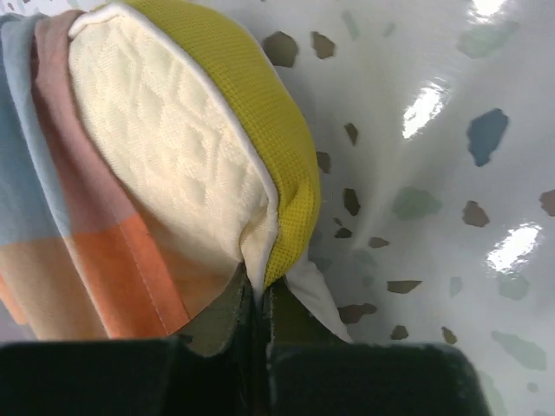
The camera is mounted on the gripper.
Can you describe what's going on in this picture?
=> A dark gripper reaches in from the bottom of the view and is at the edge of a soft quilted item in cream and yellow. A cloth with blocks of blue, pink, orange and tan lies on the left. Everything rests on a shiny pale surface patterned with irregular brown, green and blue-grey flecks.
please estimate depth for the flat cream-yellow quilted pillow at pixel [165, 147]
=> 12.0 cm
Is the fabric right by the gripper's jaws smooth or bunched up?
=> bunched up
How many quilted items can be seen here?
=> One
